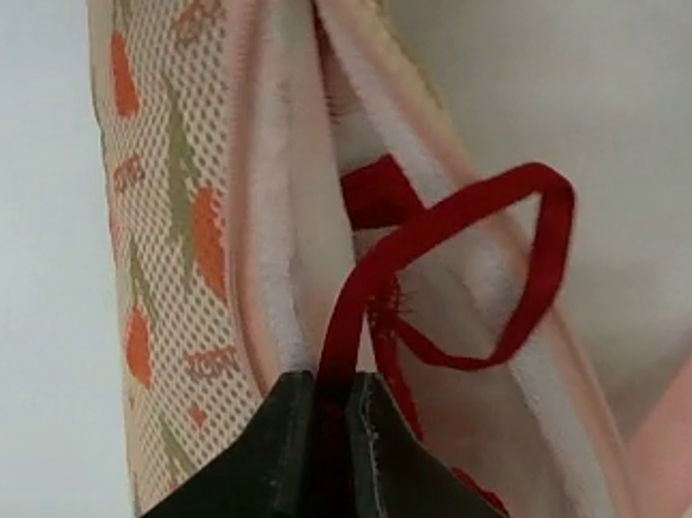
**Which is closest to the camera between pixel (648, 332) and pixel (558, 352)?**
pixel (558, 352)

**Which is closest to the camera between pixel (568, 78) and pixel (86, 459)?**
pixel (568, 78)

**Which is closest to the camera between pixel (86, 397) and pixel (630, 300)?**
pixel (630, 300)

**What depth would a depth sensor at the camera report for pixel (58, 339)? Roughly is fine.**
about 33 cm

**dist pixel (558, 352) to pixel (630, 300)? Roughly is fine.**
about 6 cm

